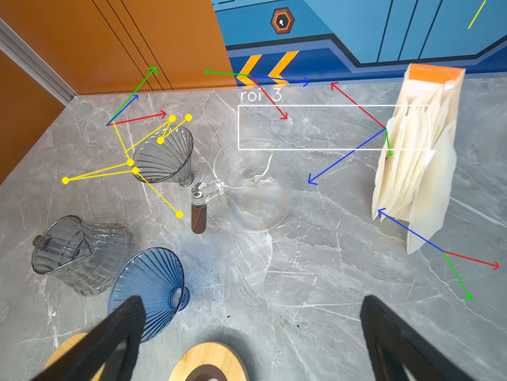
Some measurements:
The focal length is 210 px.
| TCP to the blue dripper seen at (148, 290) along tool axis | 13.9 centimetres |
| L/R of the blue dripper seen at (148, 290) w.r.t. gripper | left |
